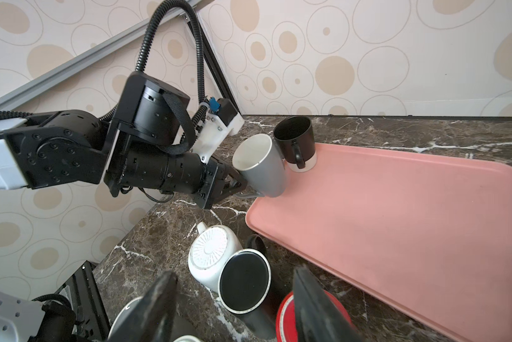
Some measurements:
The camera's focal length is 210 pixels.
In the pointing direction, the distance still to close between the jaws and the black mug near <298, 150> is 335mm.
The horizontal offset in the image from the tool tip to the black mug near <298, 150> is 130mm to the right.
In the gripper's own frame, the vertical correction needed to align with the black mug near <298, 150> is 89mm down.
